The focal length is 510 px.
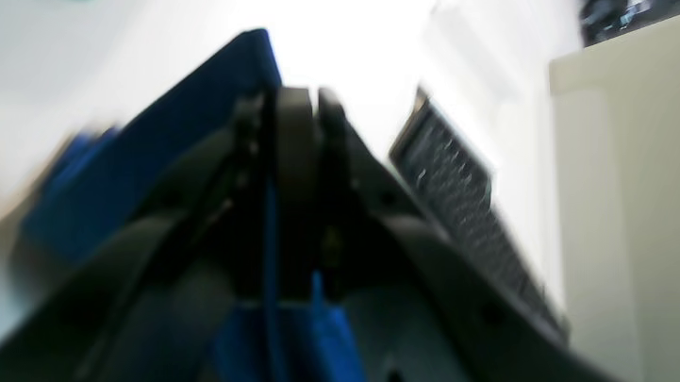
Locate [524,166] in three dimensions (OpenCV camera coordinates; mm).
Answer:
(299, -43, 876)

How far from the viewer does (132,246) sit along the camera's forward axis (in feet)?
0.236

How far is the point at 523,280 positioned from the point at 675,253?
293 millimetres

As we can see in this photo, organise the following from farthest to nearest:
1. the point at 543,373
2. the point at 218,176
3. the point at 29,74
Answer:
1. the point at 29,74
2. the point at 218,176
3. the point at 543,373

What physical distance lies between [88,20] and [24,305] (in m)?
0.207

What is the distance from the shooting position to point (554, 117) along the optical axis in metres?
1.047

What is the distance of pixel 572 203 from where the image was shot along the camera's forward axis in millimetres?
983

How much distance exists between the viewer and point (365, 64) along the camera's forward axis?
60.3cm

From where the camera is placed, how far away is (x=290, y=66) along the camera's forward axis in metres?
0.509

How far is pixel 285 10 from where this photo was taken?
20.51 inches

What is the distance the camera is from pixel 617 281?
90.3cm

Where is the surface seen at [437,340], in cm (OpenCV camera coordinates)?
(1.2, 1.8, 6.6)

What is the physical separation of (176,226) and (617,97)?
3.588 ft

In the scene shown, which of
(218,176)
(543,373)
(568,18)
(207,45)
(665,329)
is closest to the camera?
(543,373)

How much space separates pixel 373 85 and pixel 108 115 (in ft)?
1.090

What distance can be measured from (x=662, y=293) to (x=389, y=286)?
0.934 metres

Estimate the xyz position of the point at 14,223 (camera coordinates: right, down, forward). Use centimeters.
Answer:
(-20.0, 2.0, 29.7)

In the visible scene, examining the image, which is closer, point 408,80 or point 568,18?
point 408,80

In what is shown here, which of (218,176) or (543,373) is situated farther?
(218,176)

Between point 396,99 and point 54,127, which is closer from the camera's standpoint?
point 54,127

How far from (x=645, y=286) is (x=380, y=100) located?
57.0cm

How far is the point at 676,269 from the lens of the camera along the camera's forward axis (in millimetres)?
866

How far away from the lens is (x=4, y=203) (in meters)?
0.294
